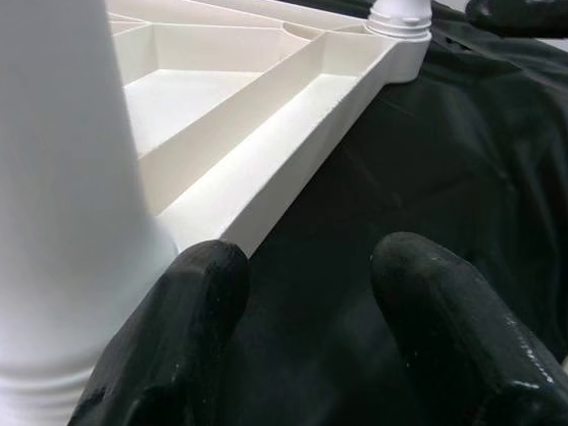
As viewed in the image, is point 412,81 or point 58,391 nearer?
point 58,391

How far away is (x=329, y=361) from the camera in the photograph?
0.127 metres

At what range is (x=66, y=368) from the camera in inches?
3.18

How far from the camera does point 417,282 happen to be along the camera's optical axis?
77 millimetres

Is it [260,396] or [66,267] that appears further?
[260,396]

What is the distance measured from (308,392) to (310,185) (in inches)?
4.35

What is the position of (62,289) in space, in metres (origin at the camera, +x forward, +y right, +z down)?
(0.076, -0.041, 0.014)

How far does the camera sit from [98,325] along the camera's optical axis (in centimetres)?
8.1

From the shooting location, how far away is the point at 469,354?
0.200 ft

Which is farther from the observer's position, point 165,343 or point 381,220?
point 381,220

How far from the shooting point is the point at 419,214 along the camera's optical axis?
19.6cm

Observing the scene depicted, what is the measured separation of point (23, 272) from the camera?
0.072 m

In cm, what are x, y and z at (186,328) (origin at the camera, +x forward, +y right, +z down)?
(6.4, -1.5, 1.8)

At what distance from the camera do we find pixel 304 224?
178 millimetres

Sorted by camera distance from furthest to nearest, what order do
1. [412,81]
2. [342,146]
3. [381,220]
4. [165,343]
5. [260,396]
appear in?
[412,81]
[342,146]
[381,220]
[260,396]
[165,343]

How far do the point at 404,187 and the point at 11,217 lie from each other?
0.179m

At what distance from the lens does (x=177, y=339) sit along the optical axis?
0.202ft

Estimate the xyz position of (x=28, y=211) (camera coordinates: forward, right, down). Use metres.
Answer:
(0.067, -0.041, 0.000)

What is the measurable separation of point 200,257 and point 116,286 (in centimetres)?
1.9

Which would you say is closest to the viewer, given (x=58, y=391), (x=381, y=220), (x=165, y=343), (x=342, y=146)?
(x=165, y=343)

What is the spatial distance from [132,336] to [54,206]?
0.026 m

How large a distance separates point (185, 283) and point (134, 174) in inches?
1.03

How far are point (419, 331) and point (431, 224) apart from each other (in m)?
0.124
